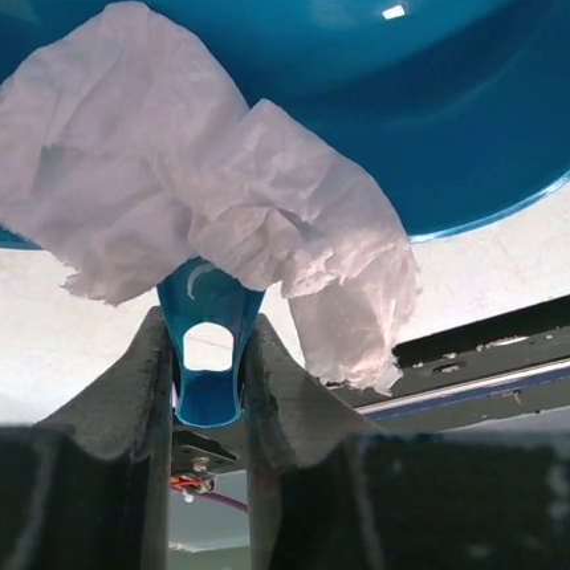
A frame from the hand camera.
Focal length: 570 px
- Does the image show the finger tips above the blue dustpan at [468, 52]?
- no
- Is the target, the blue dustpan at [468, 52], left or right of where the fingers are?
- right
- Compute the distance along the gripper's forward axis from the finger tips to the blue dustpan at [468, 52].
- 39 mm
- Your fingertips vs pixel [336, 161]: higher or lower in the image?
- lower
